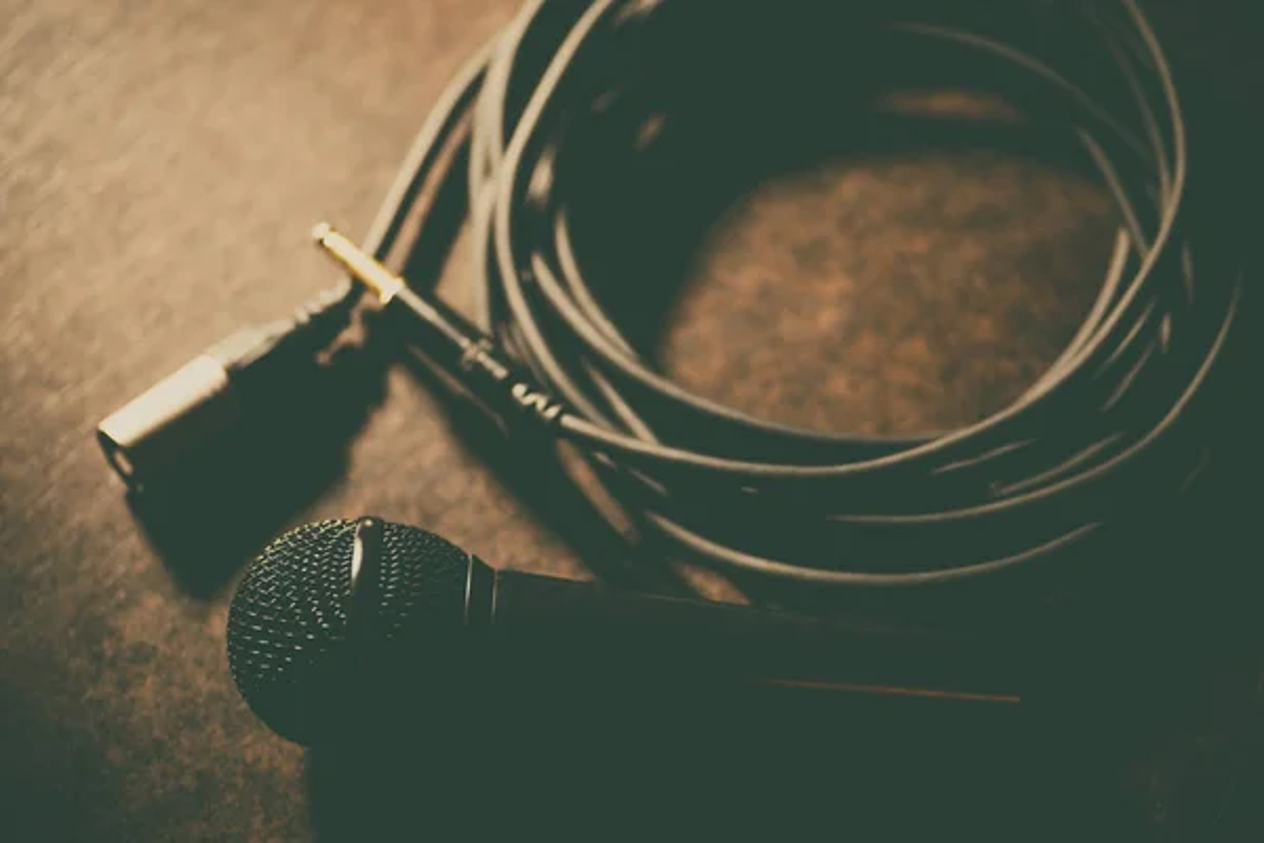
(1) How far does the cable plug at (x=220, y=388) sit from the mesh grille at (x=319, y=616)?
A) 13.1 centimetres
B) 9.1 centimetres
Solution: B
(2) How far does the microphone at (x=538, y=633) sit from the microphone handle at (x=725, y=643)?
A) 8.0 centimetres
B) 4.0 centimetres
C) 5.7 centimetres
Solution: B
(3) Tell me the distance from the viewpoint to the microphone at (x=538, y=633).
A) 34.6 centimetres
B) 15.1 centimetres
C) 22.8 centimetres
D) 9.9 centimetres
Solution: A
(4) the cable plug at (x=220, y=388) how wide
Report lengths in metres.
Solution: 0.019 metres
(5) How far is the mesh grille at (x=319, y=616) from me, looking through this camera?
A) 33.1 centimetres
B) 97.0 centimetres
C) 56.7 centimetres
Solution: A
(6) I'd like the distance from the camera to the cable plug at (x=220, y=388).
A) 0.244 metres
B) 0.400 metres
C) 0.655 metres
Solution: B
